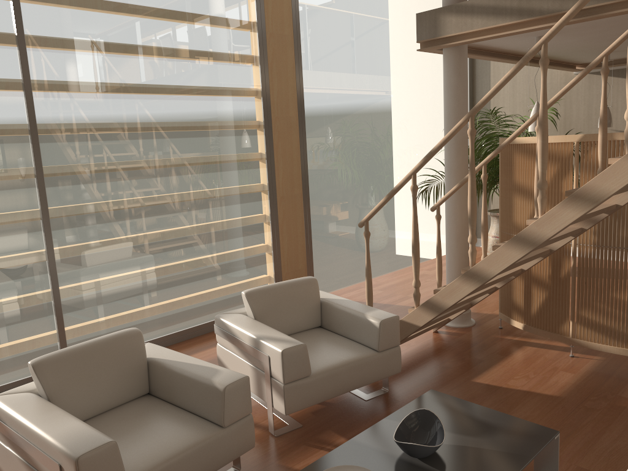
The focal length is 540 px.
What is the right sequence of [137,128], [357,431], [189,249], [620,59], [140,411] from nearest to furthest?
[140,411] → [357,431] → [137,128] → [189,249] → [620,59]

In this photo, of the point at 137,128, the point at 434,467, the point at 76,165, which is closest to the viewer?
the point at 434,467

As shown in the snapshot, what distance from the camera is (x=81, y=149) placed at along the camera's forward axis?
412 cm

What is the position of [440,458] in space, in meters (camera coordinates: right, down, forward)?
(0.55, 0.97, 2.37)

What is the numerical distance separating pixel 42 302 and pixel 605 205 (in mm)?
3978

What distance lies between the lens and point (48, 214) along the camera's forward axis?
157 inches

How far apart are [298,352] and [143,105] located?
8.42 ft

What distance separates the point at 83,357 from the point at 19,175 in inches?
70.9

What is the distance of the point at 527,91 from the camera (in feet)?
24.4

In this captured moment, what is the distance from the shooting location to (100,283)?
4301mm

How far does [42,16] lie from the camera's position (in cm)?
385

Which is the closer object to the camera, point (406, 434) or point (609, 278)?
point (406, 434)

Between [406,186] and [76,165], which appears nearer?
[76,165]

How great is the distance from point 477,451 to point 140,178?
10.8 feet

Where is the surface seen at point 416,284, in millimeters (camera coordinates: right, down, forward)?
(689, 327, 3648)

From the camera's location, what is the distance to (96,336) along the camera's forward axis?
4.31 meters

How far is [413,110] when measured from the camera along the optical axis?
23.1ft

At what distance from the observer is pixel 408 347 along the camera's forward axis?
4.44 m

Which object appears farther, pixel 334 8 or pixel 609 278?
pixel 334 8

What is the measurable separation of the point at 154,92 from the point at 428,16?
2.34m

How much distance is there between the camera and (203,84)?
4.81m

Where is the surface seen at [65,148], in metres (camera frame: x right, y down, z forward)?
(-1.84, -0.64, 4.03)

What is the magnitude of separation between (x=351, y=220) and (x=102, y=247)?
298 cm
